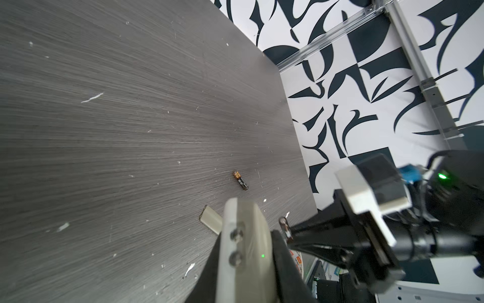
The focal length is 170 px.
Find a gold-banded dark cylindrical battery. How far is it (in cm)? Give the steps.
Position in the image: (242, 183)
Edge pixels: (234, 171), (247, 189)
Span in pixels = sqrt((247 - 234)**2 + (189 - 171)**2) = 22 px
Actual span ~ 4.4 cm
Distance from the camera = focal length * actual span / span in pixels = 170 * 4.4 / 22 = 34.0 cm
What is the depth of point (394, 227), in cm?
19.1
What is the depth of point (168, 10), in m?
0.304
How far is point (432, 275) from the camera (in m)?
0.543
